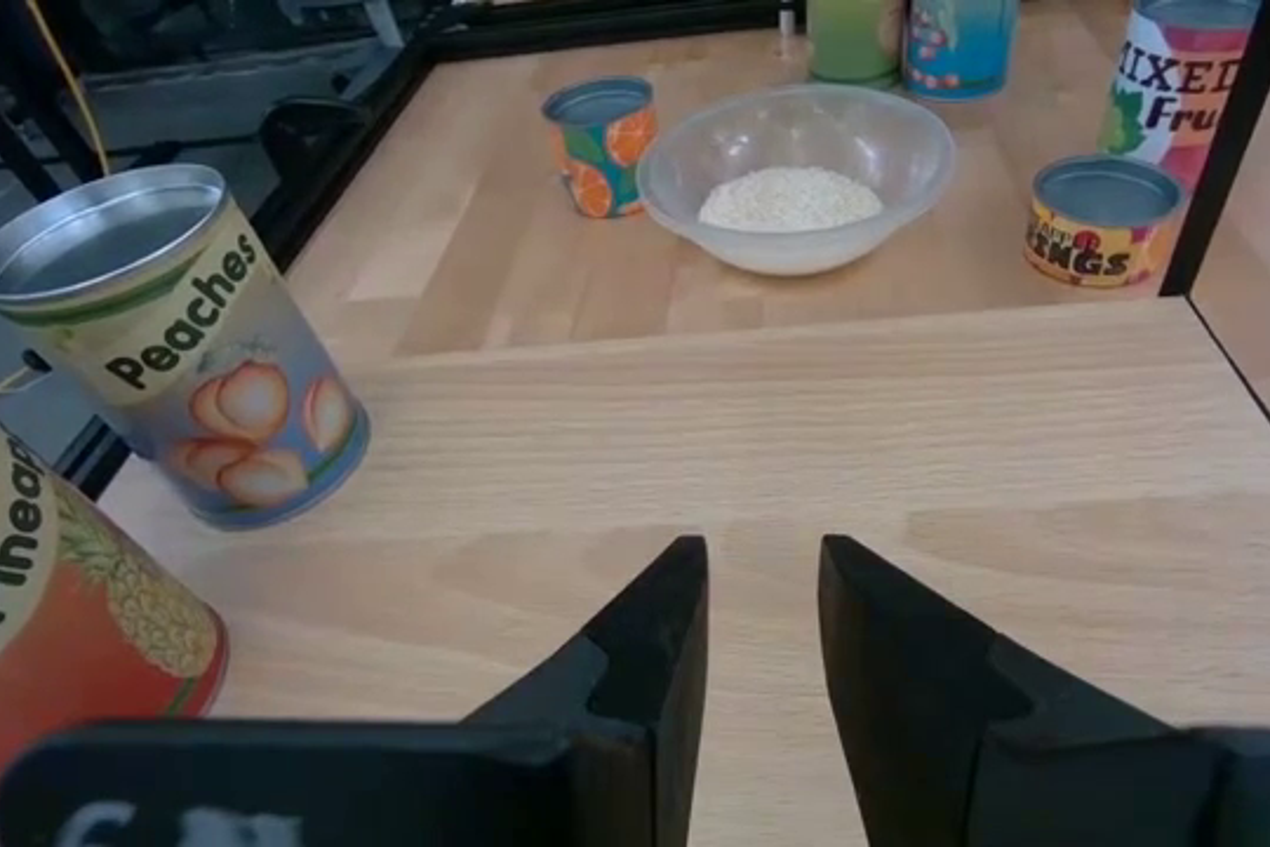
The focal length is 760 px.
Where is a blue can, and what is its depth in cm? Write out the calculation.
Location: (956, 45)
Edges: (904, 50), (1010, 50)
Apparent span = 1010 - 904 = 106 px
Actual span ≈ 6.6 cm
Distance = focal length · actual span / apparent span = 760 · 6.6 / 106 = 47.3 cm
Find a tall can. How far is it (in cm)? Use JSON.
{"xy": [130, 274], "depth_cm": 19.4}
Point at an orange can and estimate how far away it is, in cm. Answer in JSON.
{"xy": [78, 638], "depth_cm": 17.7}
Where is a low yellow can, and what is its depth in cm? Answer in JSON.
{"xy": [1108, 198], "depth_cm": 35.2}
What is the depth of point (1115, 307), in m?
0.28
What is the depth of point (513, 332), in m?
0.39
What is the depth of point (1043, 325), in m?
0.28
